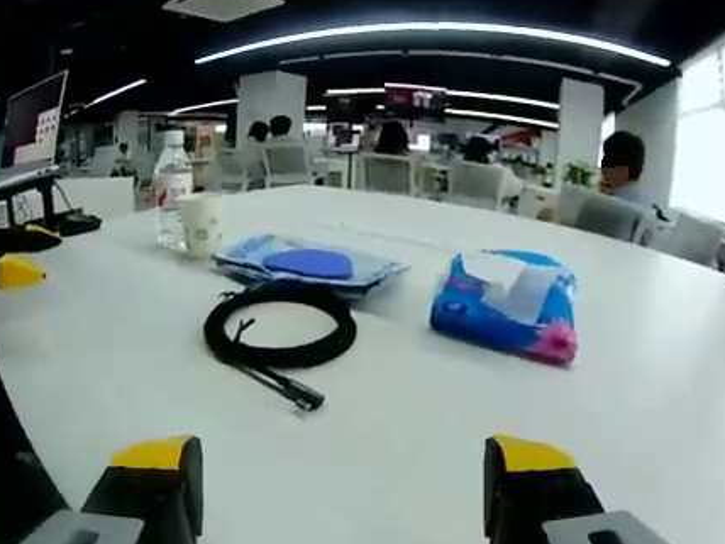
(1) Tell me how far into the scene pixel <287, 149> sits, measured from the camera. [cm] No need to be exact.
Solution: about 324 centimetres
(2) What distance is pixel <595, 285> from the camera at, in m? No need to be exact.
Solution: about 0.49 metres
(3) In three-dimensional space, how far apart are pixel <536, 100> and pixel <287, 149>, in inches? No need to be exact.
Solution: about 155 inches
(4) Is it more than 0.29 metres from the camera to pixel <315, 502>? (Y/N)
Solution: N
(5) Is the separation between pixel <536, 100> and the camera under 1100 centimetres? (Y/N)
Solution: Y
